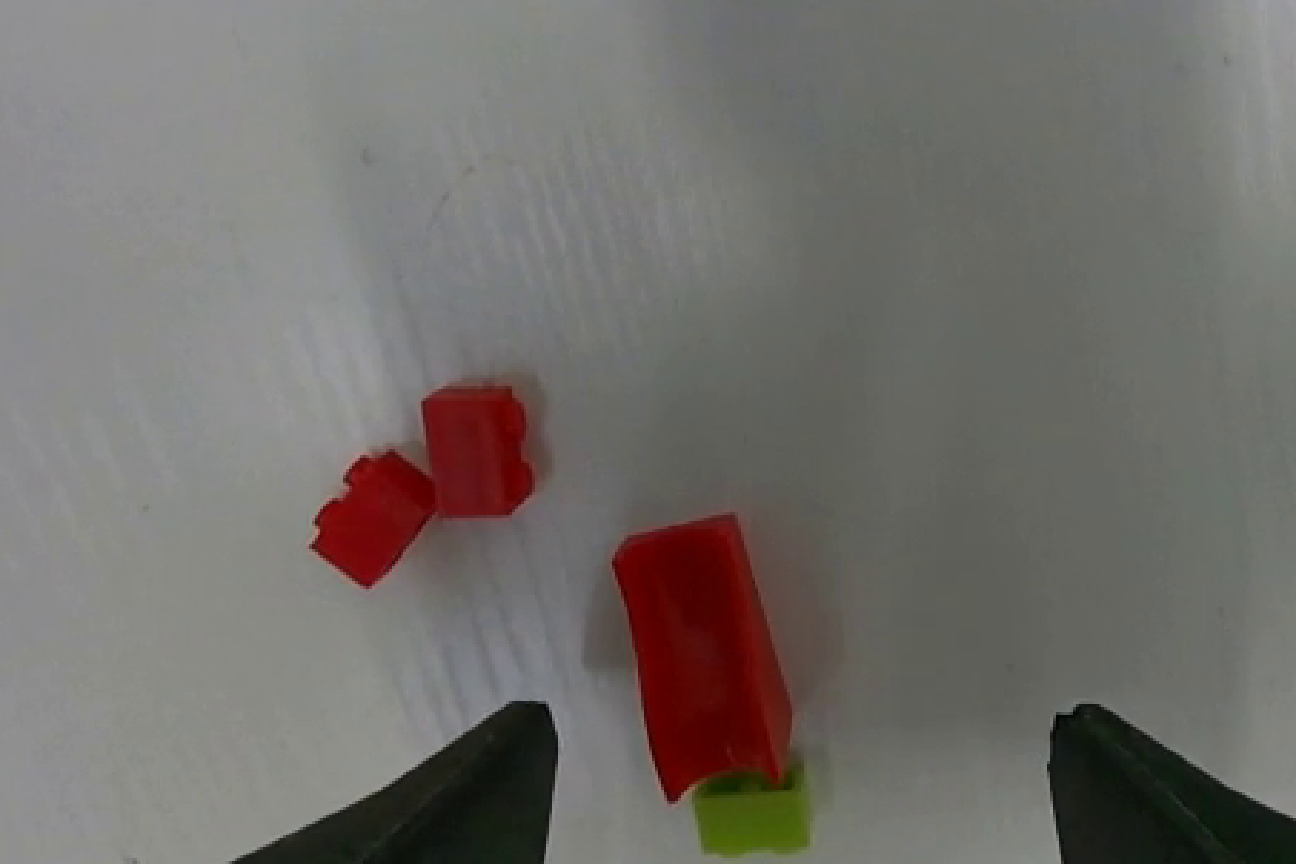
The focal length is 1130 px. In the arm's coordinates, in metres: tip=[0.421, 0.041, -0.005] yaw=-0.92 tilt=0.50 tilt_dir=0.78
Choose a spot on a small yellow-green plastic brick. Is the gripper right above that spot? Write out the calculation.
Small yellow-green plastic brick: pixel (745, 811)
Going straight down, the gripper lands at: (801, 714)
Error right in the picture ≈ -0.009 m
Error up in the picture ≈ -0.016 m
Picture right, in the arm's axes = (cos(yaw), sin(yaw)) = (cos(-0.92), sin(-0.92)) = (0.606, -0.796)
Picture up, in the arm's axes = (-sin(yaw), cos(yaw)) = (0.796, 0.606)
Move = error right × picture right + error up × picture up = -0.009 × (0.606, -0.796) + (-0.016) × (0.796, 0.606) = (-0.018, -0.003) m
Target = tip + move = (0.421, 0.041) + (-0.018, -0.003) = (0.403, 0.038) m
Length of the move = √((-0.018)² + (-0.003)²) = 0.018 m
Lined up (within 0.02 m)? 0.018 < 0.02, so yes
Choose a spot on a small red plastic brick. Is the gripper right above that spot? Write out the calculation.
Small red plastic brick: pixel (713, 688)
Going straight down, the gripper lands at: (801, 714)
Error right in the picture ≈ -0.012 m
Error up in the picture ≈ 0.005 m
Picture right, in the arm's axes = (cos(yaw), sin(yaw)) = (cos(-0.92), sin(-0.92)) = (0.606, -0.796)
Picture up, in the arm's axes = (-sin(yaw), cos(yaw)) = (0.796, 0.606)
Move = error right × picture right + error up × picture up = -0.012 × (0.606, -0.796) + 0.005 × (0.796, 0.606) = (-0.003, 0.013) m
Target = tip + move = (0.421, 0.041) + (-0.003, 0.013) = (0.418, 0.054) m
Length of the move = √((-0.003)² + 0.013²) = 0.013 m
Lined up (within 0.02 m)? 0.013 < 0.02, so yes
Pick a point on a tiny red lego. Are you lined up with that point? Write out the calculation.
Tiny red lego: pixel (476, 424)
Going straight down, the gripper lands at: (801, 714)
Error right in the picture ≈ -0.042 m
Error up in the picture ≈ 0.041 m
Picture right, in the arm's axes = (cos(yaw), sin(yaw)) = (cos(-0.92), sin(-0.92)) = (0.606, -0.796)
Picture up, in the arm's axes = (-sin(yaw), cos(yaw)) = (0.796, 0.606)
Move = error right × picture right + error up × picture up = -0.042 × (0.606, -0.796) + 0.041 × (0.796, 0.606) = (0.007, 0.058) m
Target = tip + move = (0.421, 0.041) + (0.007, 0.058) = (0.428, 0.099) m
Length of the move = √(0.007² + 0.058²) = 0.058 m
Lined up (within 0.02 m)? 0.058 ≥ 0.02, so no
